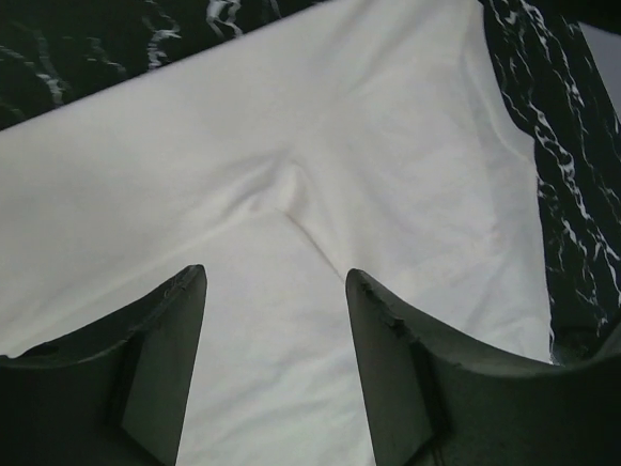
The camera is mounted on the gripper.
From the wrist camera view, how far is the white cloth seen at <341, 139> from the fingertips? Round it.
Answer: 8 inches
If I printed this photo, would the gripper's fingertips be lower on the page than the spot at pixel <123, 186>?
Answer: yes
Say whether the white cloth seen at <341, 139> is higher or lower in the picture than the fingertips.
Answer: higher
